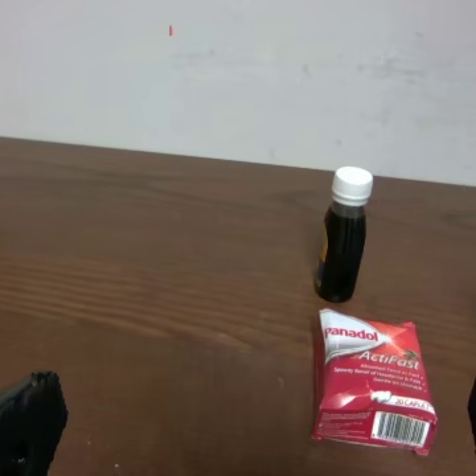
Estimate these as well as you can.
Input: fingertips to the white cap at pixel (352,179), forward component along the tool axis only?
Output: 236mm ahead.
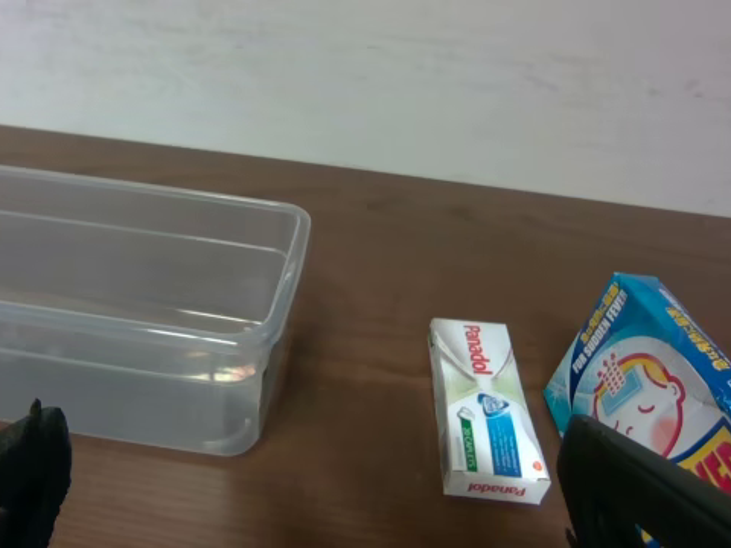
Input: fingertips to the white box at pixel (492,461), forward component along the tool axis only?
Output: 121mm ahead.
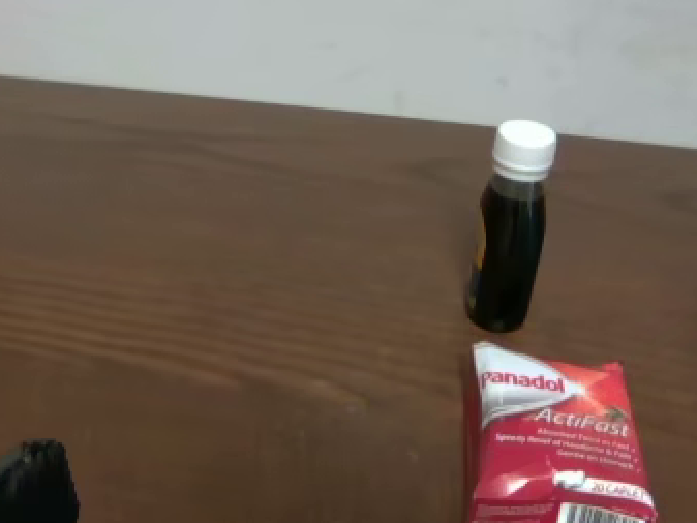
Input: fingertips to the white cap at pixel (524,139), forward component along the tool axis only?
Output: 236mm ahead.
